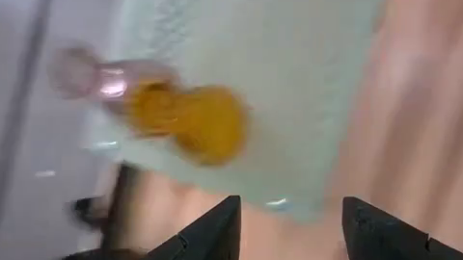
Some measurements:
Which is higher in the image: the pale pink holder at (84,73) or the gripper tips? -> the pale pink holder at (84,73)
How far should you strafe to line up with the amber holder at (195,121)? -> left 6.4 cm
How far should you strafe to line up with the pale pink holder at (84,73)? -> left 12.4 cm
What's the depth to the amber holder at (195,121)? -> roughly 24.1 cm
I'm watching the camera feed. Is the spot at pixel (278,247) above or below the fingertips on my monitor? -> below
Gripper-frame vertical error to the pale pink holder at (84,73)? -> up 4.2 cm
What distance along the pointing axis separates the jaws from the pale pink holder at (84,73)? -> roughly 10.5 cm
